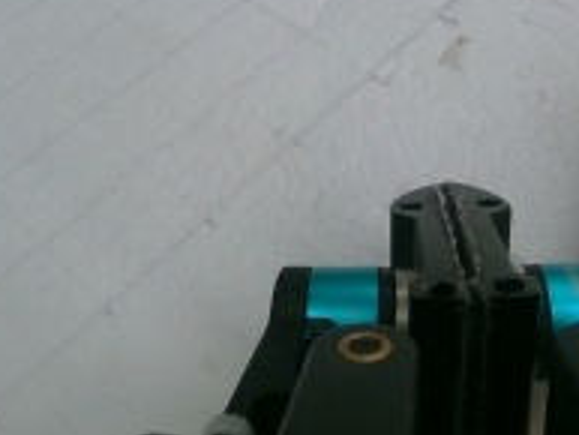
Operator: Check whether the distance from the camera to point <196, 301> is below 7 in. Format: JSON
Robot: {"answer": true}
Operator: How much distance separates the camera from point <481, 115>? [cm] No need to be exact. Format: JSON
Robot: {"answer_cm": 13}
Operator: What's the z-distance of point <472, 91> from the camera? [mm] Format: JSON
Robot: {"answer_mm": 133}
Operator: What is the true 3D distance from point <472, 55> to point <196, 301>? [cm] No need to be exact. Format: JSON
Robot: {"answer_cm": 8}
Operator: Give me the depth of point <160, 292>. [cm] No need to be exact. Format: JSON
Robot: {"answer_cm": 12}
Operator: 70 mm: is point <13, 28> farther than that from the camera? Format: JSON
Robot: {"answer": true}
